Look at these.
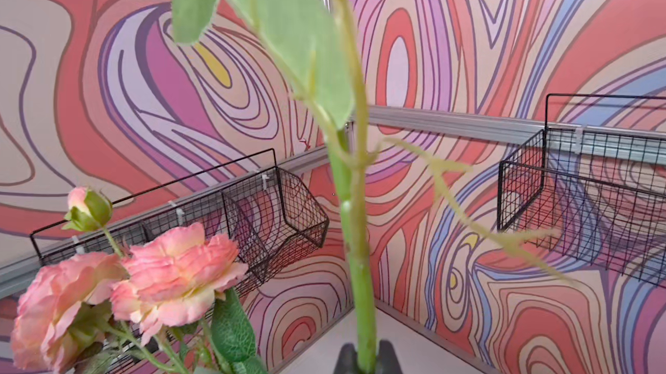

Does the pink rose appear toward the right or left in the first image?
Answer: left
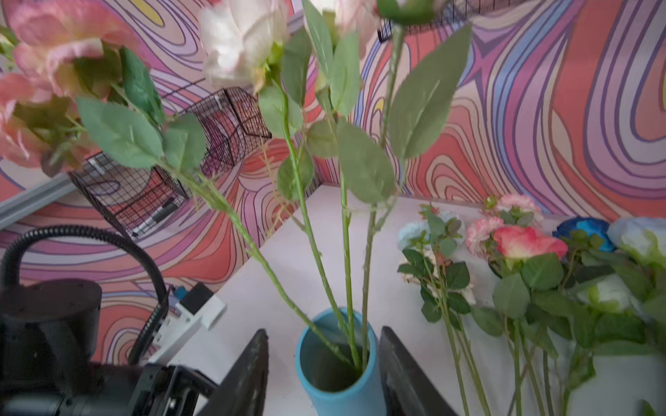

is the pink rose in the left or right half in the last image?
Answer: right
